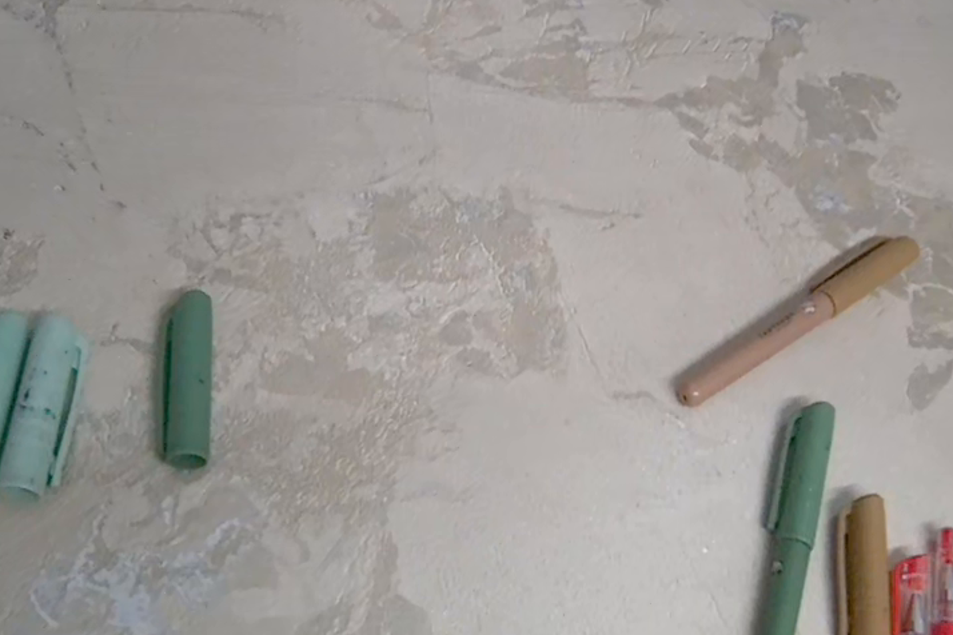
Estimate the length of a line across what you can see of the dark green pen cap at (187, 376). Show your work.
True size ≈ 6.0 cm
Opposite edges: (184, 470), (190, 291)
Apparent size = sqrt((190 - 184)^2 + (470 - 291)^2) = 179 px
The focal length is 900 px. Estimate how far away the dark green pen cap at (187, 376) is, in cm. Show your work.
Depth = focal length * true size / apparent size = 900 * 6.0 / 179 = 30.2 cm
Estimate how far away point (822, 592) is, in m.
0.33
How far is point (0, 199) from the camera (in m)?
0.32
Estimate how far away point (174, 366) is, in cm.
29.5
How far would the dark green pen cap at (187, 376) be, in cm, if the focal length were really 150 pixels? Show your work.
Depth = focal length * true size / apparent size = 150 * 6.0 / 179 = 5.0 cm
